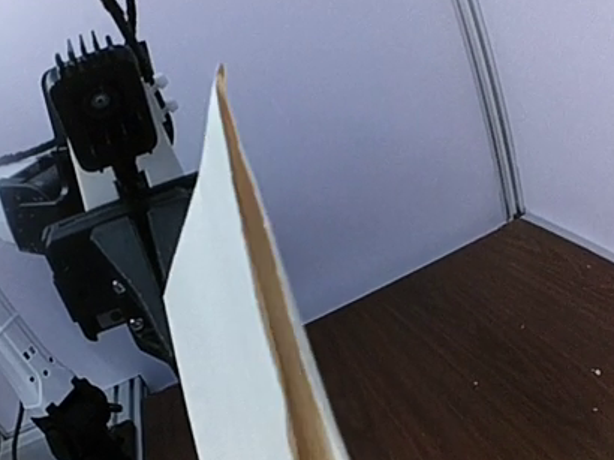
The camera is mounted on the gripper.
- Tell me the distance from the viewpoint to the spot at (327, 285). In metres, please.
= 0.821
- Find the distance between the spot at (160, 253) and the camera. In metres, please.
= 0.196
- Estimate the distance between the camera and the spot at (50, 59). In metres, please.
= 0.604
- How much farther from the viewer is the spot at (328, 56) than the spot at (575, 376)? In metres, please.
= 0.236
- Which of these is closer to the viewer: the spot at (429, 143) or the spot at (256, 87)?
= spot at (256, 87)
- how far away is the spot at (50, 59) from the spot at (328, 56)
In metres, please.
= 0.396
